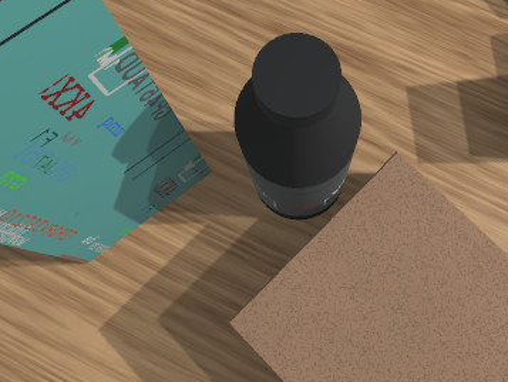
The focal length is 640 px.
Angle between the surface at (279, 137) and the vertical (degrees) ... 22°
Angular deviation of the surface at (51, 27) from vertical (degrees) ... 0°
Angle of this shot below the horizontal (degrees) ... 79°
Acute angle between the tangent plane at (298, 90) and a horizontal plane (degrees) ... 0°
